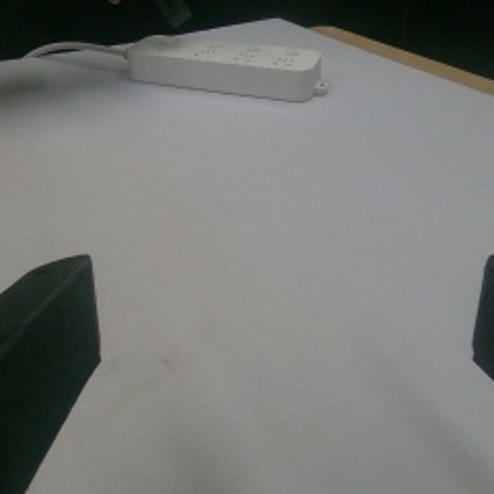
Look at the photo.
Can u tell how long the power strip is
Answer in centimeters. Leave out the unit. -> 19.6
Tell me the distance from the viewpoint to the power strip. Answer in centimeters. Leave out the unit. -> 41.9
